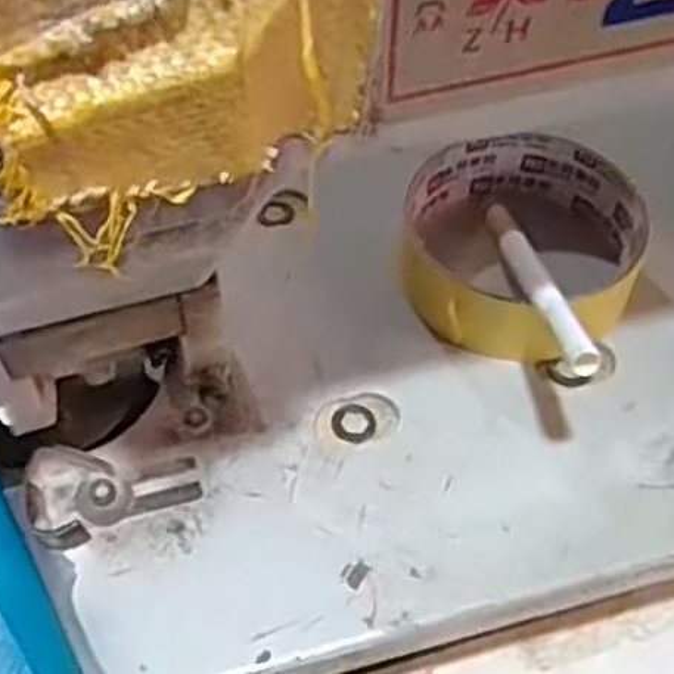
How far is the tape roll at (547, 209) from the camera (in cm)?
33.5
